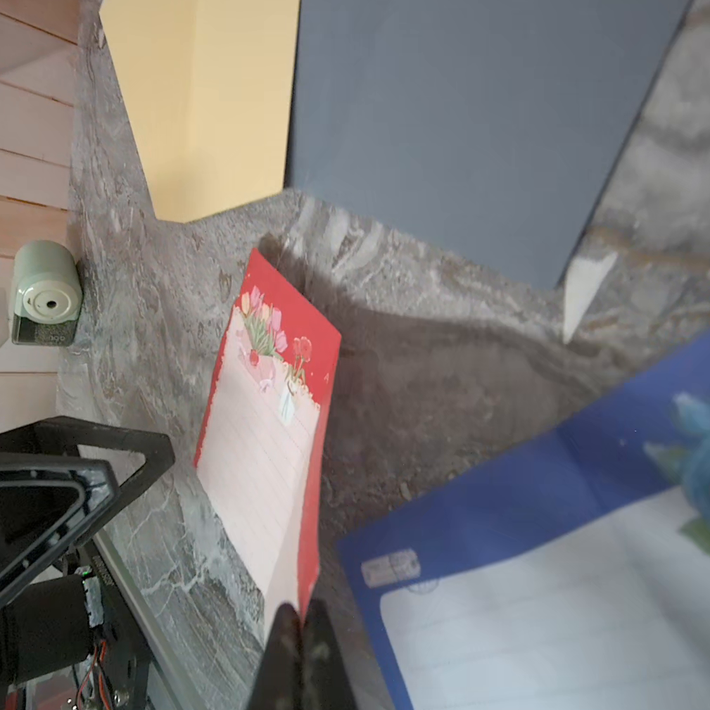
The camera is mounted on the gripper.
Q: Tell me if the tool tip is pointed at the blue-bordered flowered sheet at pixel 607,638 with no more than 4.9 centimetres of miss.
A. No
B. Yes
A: A
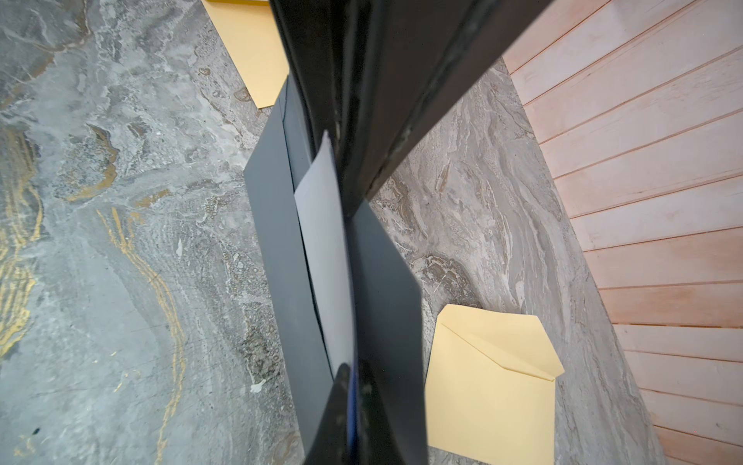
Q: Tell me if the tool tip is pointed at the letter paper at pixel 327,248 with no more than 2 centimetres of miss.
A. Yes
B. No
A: B
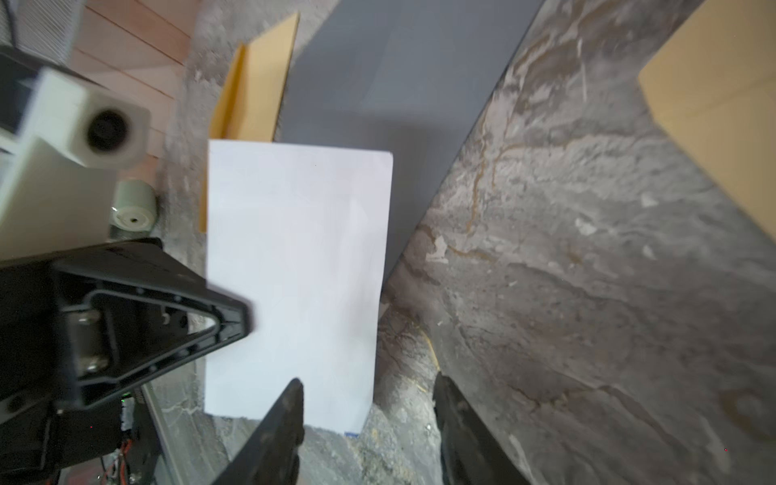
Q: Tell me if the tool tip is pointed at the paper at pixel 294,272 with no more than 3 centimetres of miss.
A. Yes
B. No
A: B
